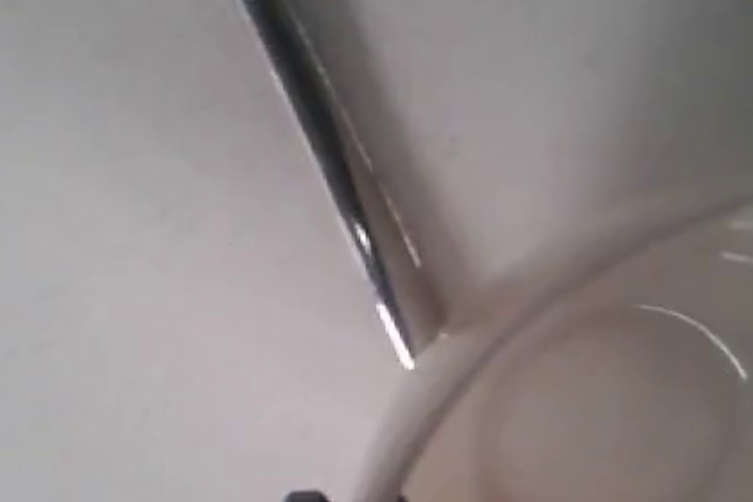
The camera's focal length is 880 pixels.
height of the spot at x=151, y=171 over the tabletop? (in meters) 0.000
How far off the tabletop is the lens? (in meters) 0.150
